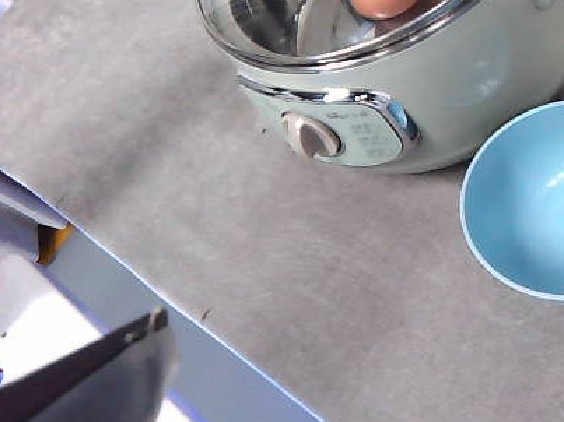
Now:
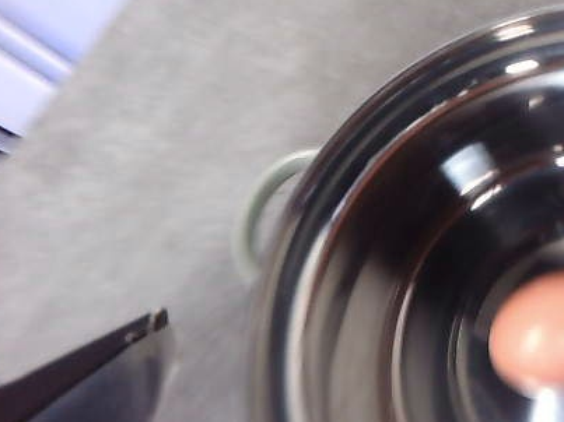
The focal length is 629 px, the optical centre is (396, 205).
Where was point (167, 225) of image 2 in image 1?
[135, 37]
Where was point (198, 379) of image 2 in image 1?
[161, 121]
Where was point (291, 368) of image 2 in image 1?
out of view
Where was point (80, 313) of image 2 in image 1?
[67, 103]
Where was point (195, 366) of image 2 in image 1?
[159, 114]
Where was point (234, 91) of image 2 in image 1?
out of view
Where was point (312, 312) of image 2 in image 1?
out of view
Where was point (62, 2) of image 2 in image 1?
out of view
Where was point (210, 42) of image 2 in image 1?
out of view
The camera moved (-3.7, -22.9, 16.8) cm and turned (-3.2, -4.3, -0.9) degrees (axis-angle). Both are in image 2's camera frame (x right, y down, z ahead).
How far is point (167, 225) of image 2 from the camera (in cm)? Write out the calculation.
In image 1: (135, 37)
Lens distortion: small
Corrected for the turn = (135, 37) rotated by (3.2, 4.3, 0.9) degrees = (188, 0)
Parallax in y = 0 − 225 = -225 px
Pixels from centre = 0 − 205 = -205 px
Depth = (focal length × move down − pixels from centre × move ahead) ÷ parallax = (629 × (-22.9) − (-205) × 16.8) ÷ (-225) = (-14404.1 − (-3444)) ÷ (-225) = -10960.1 ÷ (-225) = 48.7 cm
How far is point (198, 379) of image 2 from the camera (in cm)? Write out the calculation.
In image 1: (161, 121)
Lens distortion: small
Corrected for the turn = (161, 121) rotated by (3.2, 4.3, 0.9) degrees = (213, 84)
Parallax in y = 84 − 379 = -295 px
Pixels from centre = 84 − 205 = -121 px
Depth = (focal length × move down − pixels from centre × move ahead) ÷ parallax = (629 × (-22.9) − (-121) × 16.8) ÷ (-295) = (-14404.1 − (-2032.8)) ÷ (-295) = -12371.3 ÷ (-295) = 41.9 cm
